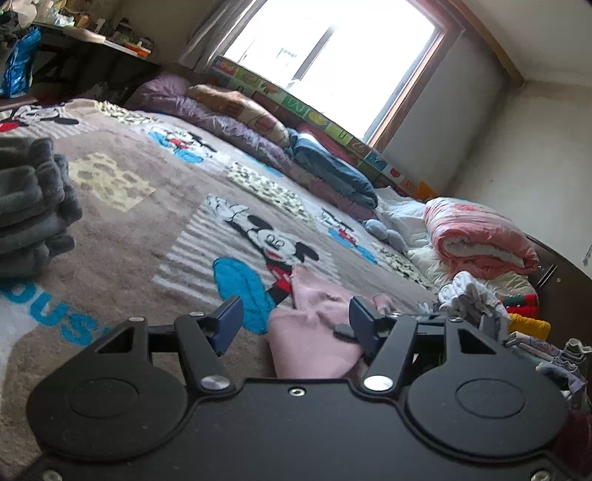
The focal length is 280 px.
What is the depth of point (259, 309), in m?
0.30
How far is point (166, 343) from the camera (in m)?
0.08
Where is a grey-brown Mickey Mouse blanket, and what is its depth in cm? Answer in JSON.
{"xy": [155, 229], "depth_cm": 30.8}
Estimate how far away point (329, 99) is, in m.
1.74
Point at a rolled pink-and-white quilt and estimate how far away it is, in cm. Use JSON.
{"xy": [477, 237], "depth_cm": 103.1}
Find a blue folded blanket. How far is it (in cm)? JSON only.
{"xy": [329, 170], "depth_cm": 136.5}
